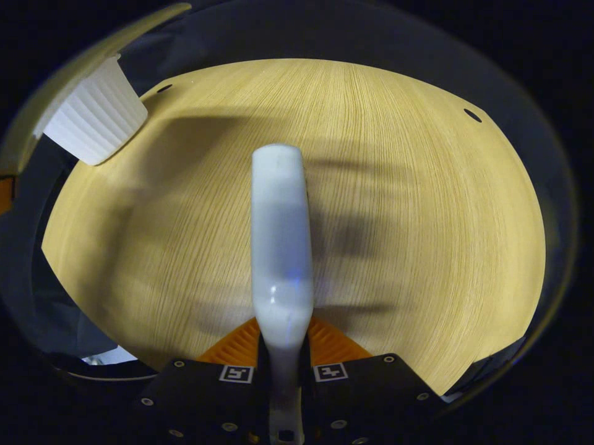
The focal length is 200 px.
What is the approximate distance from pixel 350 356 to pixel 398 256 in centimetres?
9.2

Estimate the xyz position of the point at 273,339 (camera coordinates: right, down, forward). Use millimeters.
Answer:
(-11, 72, 90)

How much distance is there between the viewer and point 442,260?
136 millimetres

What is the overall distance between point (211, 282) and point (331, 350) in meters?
0.10

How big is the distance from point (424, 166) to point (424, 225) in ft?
0.23

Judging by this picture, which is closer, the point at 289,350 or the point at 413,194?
the point at 289,350

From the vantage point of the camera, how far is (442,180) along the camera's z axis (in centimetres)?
16.0

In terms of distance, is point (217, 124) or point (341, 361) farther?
point (217, 124)

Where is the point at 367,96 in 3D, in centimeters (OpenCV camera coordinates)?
(9.9, -18.9, 20.0)

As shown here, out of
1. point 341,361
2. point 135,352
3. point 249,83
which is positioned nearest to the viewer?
point 341,361

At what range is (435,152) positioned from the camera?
0.563 feet

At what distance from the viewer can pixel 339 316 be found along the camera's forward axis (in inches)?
4.95

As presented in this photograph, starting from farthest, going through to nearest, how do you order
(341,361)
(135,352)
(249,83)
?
(249,83), (135,352), (341,361)

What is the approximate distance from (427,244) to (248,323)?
154mm

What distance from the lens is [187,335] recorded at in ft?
0.39

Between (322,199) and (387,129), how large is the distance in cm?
12.8

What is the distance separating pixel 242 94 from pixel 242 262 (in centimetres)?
23.6

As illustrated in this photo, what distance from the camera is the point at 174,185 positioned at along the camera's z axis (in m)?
0.16

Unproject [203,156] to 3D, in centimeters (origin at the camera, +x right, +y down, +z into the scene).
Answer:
(-8.9, -7.5, 16.9)

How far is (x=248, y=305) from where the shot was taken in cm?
13.0

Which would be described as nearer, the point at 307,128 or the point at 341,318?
the point at 341,318

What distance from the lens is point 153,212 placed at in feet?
0.50

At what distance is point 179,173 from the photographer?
0.16 meters
